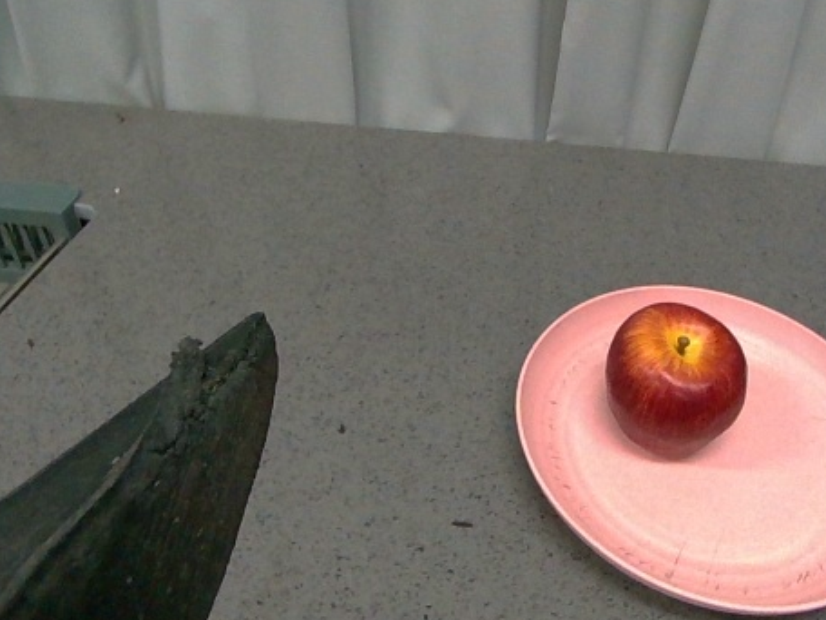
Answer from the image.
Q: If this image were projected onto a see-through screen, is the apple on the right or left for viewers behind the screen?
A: left
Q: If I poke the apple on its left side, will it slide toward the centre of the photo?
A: no
